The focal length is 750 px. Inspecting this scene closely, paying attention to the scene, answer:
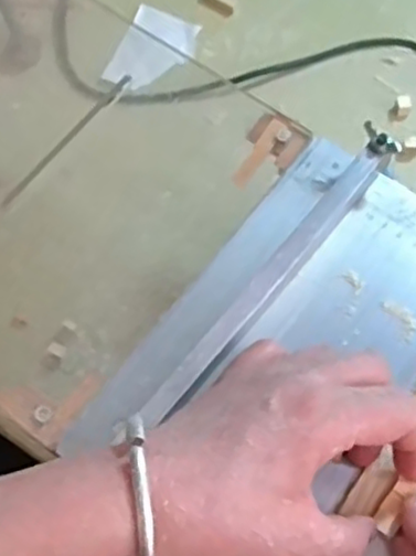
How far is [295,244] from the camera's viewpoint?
15.06 inches

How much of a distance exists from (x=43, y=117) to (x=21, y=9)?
169 mm

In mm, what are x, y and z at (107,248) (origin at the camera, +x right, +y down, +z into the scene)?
(-53, -15, 407)

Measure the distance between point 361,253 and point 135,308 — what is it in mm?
123

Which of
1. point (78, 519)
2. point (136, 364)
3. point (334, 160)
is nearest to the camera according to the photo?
point (78, 519)

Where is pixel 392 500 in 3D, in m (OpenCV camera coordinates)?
(0.085, 0.102, 0.331)

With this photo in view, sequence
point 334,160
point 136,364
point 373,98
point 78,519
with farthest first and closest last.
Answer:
point 373,98 > point 334,160 > point 136,364 > point 78,519

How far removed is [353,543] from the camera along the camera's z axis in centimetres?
29.6

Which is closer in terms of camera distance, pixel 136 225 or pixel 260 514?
pixel 260 514

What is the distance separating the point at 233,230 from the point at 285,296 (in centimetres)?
4.9

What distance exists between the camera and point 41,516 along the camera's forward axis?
0.860ft

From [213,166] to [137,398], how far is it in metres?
0.145

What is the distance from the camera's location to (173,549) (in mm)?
267

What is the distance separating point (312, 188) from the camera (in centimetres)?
41.8

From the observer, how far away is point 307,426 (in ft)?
0.930

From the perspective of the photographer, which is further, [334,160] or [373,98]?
[373,98]

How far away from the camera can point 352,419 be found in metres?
0.291

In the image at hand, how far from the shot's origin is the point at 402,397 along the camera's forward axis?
0.310m

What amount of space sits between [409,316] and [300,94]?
230 mm

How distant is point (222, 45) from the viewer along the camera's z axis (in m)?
0.577

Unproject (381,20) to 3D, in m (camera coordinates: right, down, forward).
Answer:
(0.132, -0.193, 0.581)

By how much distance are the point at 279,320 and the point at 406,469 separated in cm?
10.1

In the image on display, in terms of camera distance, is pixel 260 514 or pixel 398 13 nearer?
pixel 260 514
